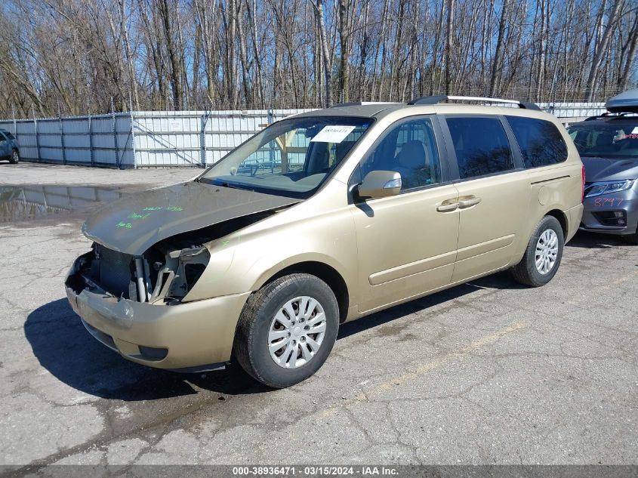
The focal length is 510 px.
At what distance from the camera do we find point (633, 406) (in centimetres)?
320

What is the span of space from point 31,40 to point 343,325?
34.8m

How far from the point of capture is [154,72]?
112 feet

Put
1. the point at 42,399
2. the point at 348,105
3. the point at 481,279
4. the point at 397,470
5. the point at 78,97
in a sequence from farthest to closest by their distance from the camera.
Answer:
the point at 78,97 → the point at 481,279 → the point at 348,105 → the point at 42,399 → the point at 397,470

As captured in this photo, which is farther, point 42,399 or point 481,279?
point 481,279

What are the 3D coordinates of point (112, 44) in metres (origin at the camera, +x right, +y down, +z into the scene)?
(-11.58, -10.90, 28.72)

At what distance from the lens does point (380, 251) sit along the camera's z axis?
377 cm

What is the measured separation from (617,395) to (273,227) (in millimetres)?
2478

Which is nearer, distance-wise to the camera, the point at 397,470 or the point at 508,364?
the point at 397,470

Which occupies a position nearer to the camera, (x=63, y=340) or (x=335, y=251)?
(x=335, y=251)

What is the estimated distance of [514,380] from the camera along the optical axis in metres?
3.52

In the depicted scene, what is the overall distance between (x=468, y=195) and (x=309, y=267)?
1.70m

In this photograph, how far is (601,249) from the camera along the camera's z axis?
7.27 metres

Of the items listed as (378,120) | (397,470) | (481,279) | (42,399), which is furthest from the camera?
(481,279)

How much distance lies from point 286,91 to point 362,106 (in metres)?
25.1

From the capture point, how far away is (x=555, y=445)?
111 inches

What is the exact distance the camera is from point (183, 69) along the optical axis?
106ft

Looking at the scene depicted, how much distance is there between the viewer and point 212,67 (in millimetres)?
30375

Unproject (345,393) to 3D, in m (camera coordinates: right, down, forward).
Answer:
(0.17, 1.01, 3.37)

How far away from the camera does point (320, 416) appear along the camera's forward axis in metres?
3.10

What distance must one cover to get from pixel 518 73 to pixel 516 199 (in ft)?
111

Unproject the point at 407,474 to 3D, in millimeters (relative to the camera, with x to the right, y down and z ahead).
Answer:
(447, 1191, 2594)

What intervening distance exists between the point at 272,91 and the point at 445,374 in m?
27.4
